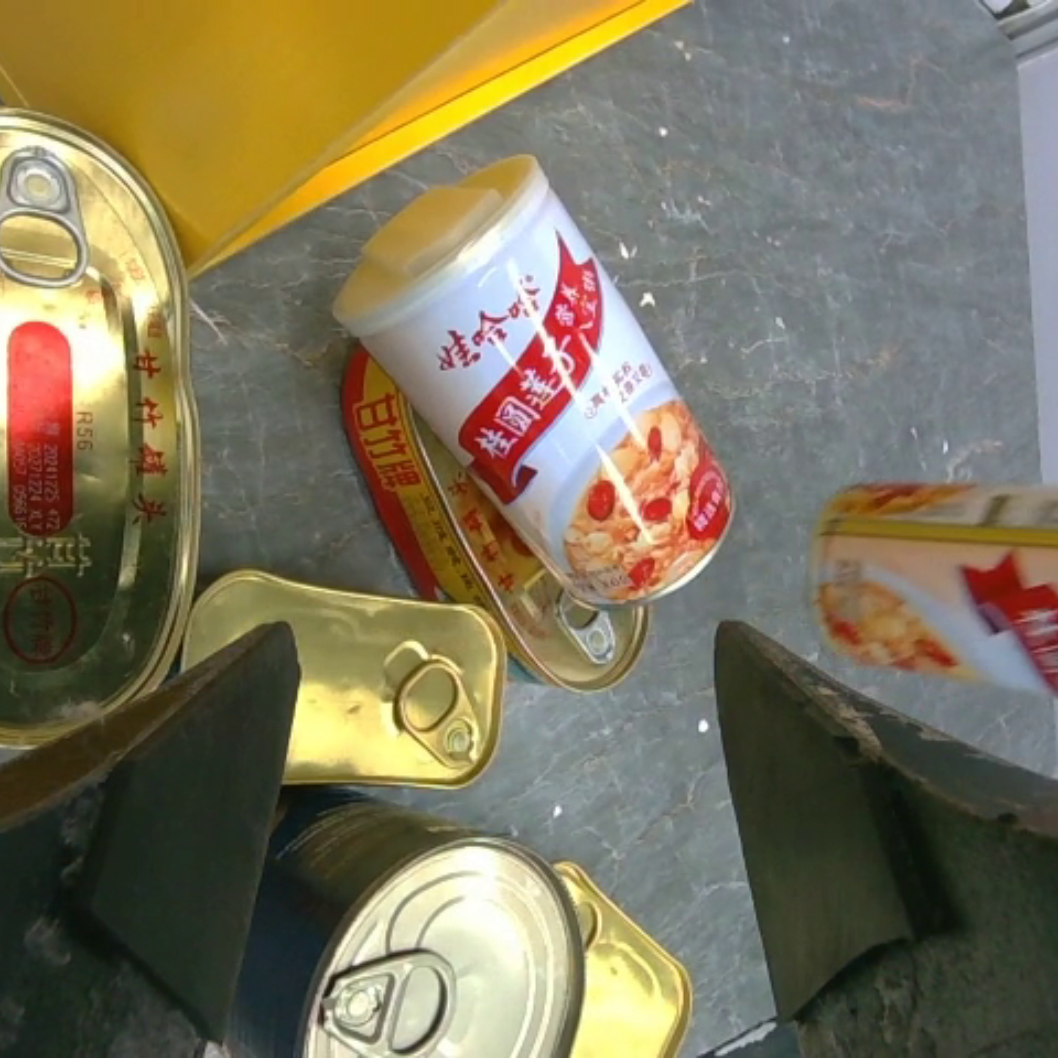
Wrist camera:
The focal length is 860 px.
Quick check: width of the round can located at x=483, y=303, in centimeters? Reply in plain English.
The physical width of the round can located at x=483, y=303 comes out to 6.0 centimeters.

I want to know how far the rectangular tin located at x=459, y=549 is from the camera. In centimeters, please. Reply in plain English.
In this image, the depth of the rectangular tin located at x=459, y=549 is roughly 27.4 centimeters.

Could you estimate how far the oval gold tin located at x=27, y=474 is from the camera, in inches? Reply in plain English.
Along the camera's viewing axis, the oval gold tin located at x=27, y=474 is 7.8 inches out.

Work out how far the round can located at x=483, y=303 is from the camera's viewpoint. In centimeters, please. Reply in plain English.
The distance between the lens and the round can located at x=483, y=303 is 20.5 centimeters.

